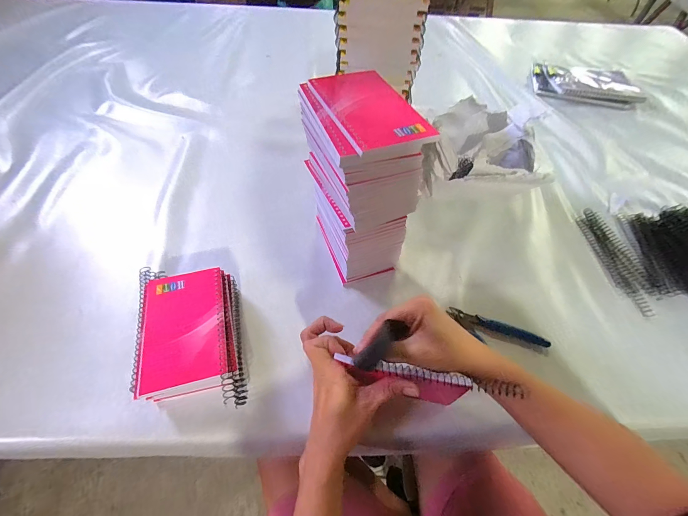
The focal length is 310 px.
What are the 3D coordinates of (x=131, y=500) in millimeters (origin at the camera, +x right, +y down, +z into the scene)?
(-613, 701, 883)

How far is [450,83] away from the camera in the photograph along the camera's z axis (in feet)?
2.55

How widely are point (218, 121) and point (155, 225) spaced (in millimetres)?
286

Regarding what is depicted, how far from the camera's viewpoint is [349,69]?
361 millimetres

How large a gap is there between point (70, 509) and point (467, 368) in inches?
47.33

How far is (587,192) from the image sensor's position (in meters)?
0.56

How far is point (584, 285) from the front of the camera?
445mm

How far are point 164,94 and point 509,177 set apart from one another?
0.75 metres

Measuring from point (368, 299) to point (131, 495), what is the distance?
3.358 feet

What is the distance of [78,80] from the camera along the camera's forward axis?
27.39 inches

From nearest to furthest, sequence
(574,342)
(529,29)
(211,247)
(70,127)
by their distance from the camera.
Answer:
(574,342), (211,247), (70,127), (529,29)

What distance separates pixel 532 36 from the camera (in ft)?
3.73

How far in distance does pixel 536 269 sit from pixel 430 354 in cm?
28.5

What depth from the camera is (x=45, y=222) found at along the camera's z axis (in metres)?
0.46

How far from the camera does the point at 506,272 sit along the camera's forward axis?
46.5 cm

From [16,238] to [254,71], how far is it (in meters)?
0.60

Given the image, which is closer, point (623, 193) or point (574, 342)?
point (574, 342)

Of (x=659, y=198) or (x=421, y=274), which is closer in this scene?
(x=421, y=274)

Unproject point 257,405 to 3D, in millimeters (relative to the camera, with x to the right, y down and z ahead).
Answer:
(-96, 164, 339)

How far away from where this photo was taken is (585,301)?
0.43 metres

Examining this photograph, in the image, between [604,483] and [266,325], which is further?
[266,325]

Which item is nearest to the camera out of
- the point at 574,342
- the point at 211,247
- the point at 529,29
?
the point at 574,342

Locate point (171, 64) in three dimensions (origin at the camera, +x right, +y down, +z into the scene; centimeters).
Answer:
(-45.2, -50.6, 80.0)
